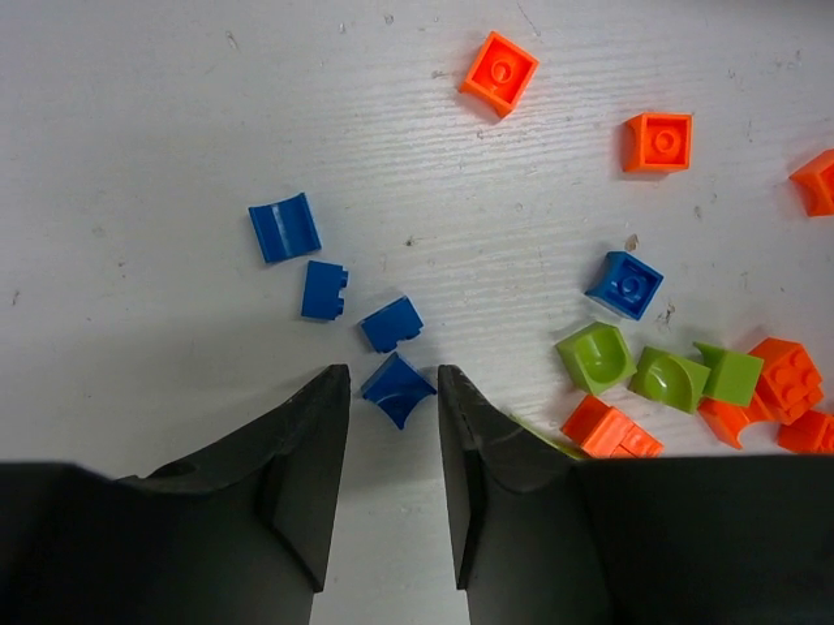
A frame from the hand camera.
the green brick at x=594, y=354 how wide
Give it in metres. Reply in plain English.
The estimated width of the green brick at x=594, y=354 is 0.019 metres.

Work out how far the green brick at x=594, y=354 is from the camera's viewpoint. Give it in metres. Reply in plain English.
In this image, the depth of the green brick at x=594, y=354 is roughly 0.153 metres.

